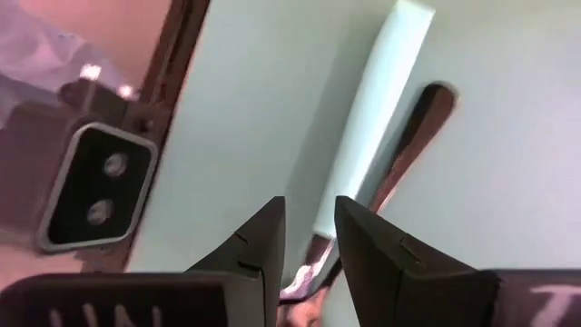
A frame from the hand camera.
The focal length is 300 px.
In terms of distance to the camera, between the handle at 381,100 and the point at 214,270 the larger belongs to the handle at 381,100.
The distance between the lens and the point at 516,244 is 13 cm.
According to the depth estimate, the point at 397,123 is 14 cm from the camera.
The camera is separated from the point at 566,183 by 13 cm.
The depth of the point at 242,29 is 15 cm.
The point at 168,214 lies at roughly 14 cm from the camera.
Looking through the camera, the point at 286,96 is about 14 cm away.
